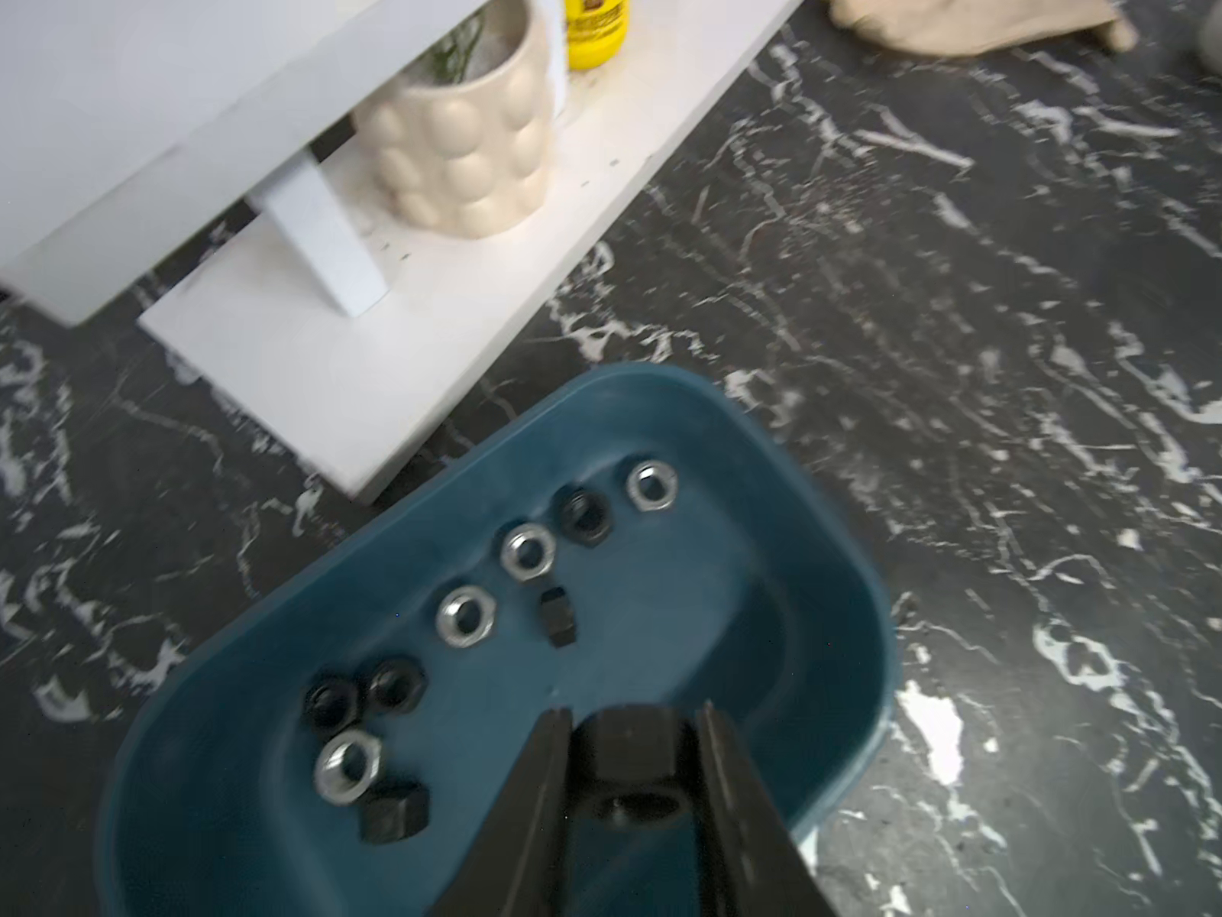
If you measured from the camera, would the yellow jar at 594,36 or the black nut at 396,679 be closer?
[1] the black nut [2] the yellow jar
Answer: 1
